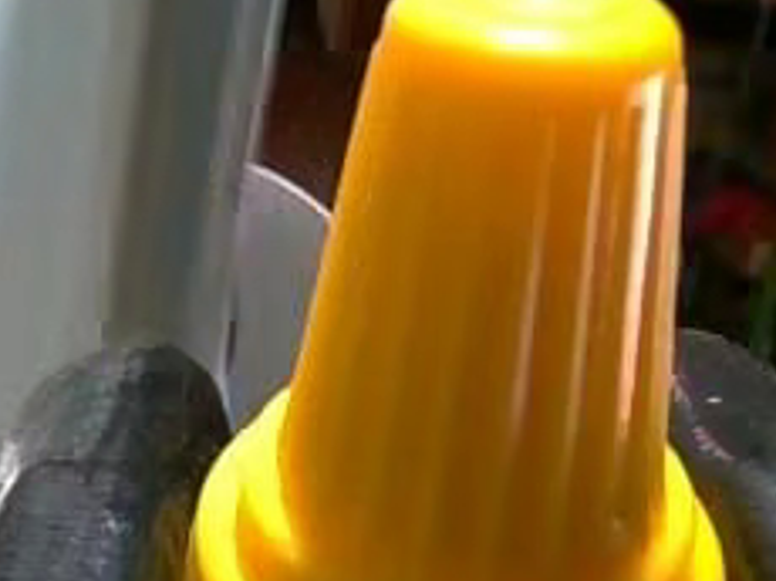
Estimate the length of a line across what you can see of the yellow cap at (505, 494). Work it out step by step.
Physical size: about 2.6 cm
Opposite edges: (204, 494), (693, 494)
Apparent size = 693 - 204 = 489 px
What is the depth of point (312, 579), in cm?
6.7
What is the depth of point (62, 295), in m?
0.36
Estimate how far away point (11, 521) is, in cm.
7.1
